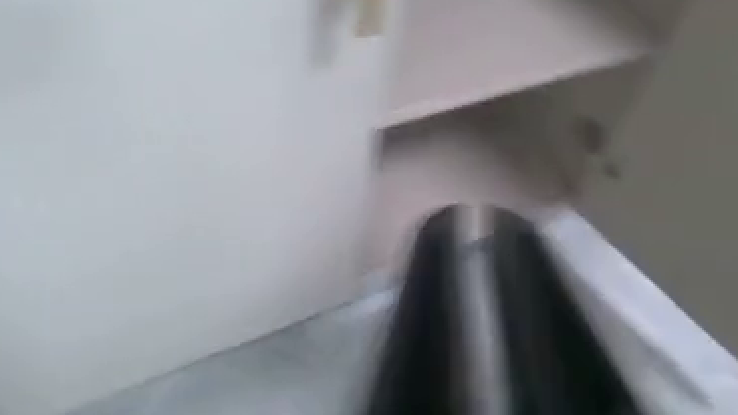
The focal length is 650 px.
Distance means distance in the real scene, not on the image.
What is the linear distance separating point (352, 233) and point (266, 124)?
22.3cm

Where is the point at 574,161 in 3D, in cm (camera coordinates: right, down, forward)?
(29.3, -6.5, 90.0)

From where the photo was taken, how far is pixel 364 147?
58.6 centimetres

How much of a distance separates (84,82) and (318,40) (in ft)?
0.499

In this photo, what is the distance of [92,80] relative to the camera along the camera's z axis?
0.398 m

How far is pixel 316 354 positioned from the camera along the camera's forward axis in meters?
0.883

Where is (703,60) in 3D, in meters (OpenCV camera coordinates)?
(0.363, -0.160, 0.677)

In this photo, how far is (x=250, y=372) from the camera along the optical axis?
33.73 inches

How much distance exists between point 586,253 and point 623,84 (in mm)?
337

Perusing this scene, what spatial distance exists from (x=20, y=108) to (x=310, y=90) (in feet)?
0.621

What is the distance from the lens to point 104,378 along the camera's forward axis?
2.239 feet

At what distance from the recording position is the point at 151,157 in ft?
1.546

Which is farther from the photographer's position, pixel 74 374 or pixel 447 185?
pixel 447 185

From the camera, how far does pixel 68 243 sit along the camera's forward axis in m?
0.501

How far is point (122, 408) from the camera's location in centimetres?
81.0

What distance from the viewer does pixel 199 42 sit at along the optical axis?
0.411 metres

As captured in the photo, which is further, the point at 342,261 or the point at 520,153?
the point at 520,153

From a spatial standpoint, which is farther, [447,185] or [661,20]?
[447,185]

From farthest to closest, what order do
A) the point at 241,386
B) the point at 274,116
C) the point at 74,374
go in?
1. the point at 241,386
2. the point at 74,374
3. the point at 274,116

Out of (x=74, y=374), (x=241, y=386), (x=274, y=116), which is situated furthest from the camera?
(x=241, y=386)

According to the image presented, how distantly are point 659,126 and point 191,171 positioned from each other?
1.795 feet

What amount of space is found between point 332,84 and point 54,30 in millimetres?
198

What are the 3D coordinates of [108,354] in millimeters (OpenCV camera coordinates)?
(-255, 146, 649)
